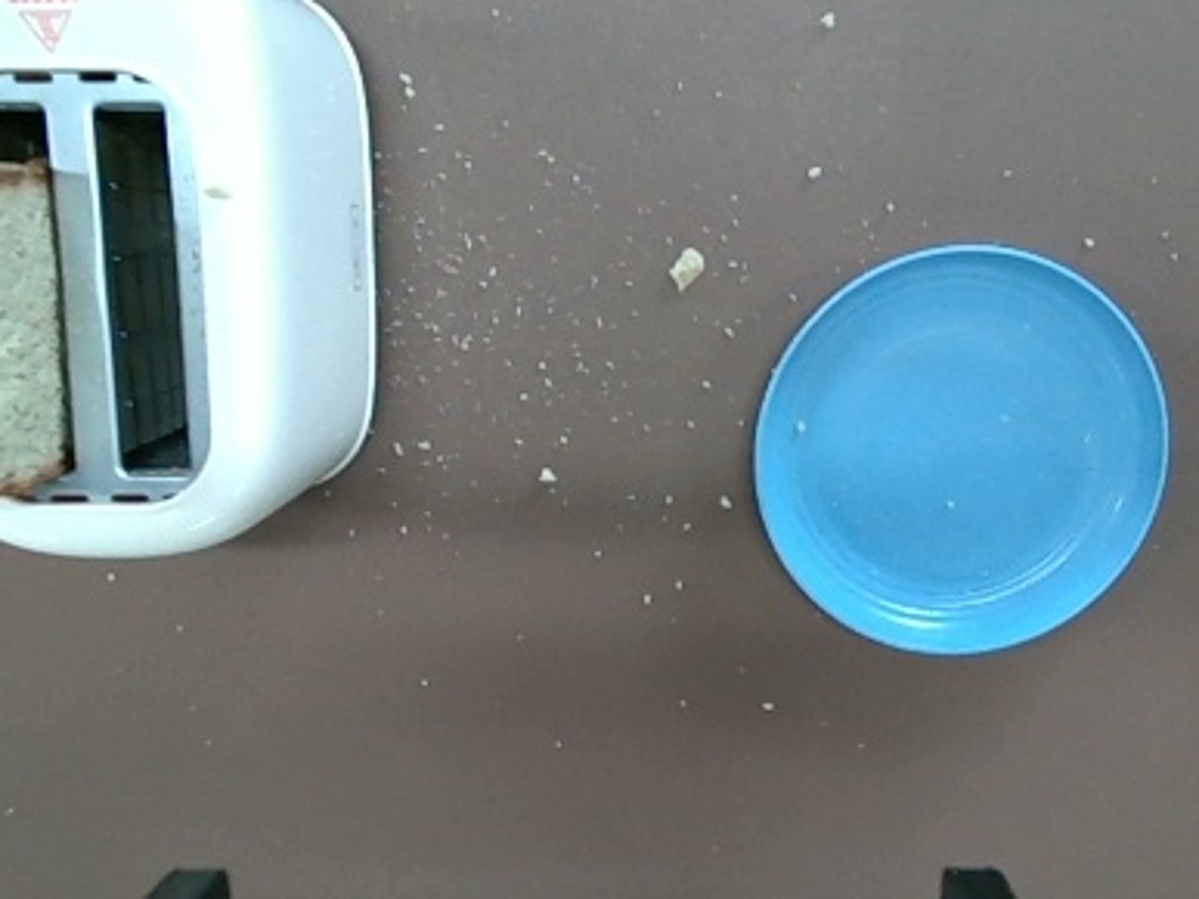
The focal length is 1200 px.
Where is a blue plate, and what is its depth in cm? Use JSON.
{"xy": [961, 413], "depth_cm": 58.5}
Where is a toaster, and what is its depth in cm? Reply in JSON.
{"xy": [184, 94], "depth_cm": 40.5}
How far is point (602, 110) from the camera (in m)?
0.563
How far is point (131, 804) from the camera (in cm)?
62.4
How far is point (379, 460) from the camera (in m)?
0.592
